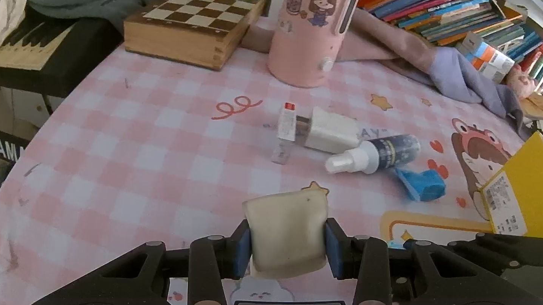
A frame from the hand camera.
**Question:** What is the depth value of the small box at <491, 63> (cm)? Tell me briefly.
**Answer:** The small box at <491, 63> sits 49.7 cm from the camera.

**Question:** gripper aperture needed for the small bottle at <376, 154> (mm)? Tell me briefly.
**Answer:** The small bottle at <376, 154> is roughly 30 mm across.

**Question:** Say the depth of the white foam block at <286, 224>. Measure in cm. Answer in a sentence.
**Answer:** The white foam block at <286, 224> appears at a camera distance of 13.9 cm.

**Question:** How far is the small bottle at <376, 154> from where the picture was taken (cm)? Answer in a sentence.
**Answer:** The small bottle at <376, 154> appears at a camera distance of 25.9 cm.

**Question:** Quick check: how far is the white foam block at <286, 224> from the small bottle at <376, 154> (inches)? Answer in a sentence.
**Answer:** The distance of the white foam block at <286, 224> from the small bottle at <376, 154> is about 5.9 in.

